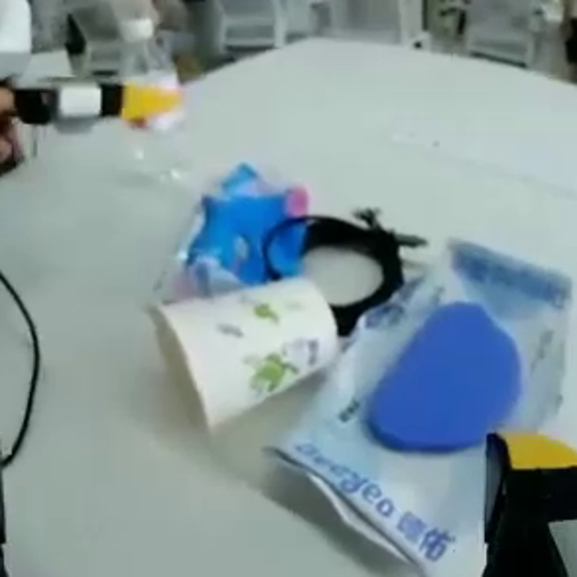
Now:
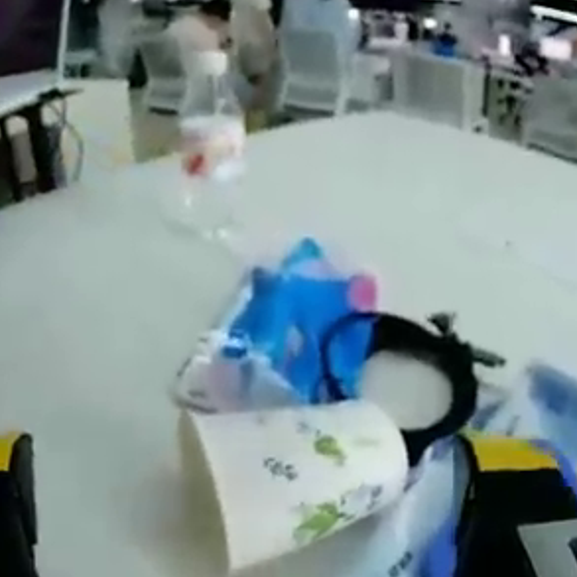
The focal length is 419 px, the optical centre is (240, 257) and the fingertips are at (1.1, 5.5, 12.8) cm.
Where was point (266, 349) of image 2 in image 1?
[215, 254]
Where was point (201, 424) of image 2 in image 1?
[171, 315]
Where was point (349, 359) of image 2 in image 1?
[287, 255]
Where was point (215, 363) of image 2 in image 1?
[179, 275]
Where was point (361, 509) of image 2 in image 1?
[303, 361]
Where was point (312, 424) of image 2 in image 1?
[251, 297]
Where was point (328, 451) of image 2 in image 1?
[265, 314]
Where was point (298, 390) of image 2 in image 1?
[246, 283]
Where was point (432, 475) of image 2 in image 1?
[368, 340]
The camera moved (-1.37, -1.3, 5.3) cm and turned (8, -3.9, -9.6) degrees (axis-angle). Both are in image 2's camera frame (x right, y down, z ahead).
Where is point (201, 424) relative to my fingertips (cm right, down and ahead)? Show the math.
Same point in image 1: (171, 315)
Lens distortion: too large to triangulate
Depth by eye ~ 14.1 cm
Right of the camera ~ -1.4 cm
Down from the camera ~ 6.0 cm
From the fingertips = (right, down, depth) - fingertips = (-1.4, 6.0, 14.1) - (1.1, 5.5, 12.8) = (-2.5, 0.5, 1.3) cm
Between the fingers? maybe
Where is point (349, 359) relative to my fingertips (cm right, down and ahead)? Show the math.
Same point in image 1: (287, 255)
Lens distortion: too large to triangulate
Depth by eye ~ 22.7 cm
Right of the camera ~ 6.2 cm
Down from the camera ~ 5.8 cm
From the fingertips = (right, down, depth) - fingertips = (6.2, 5.8, 22.7) - (1.1, 5.5, 12.8) = (5.1, 0.3, 9.9) cm
Between the fingers? no
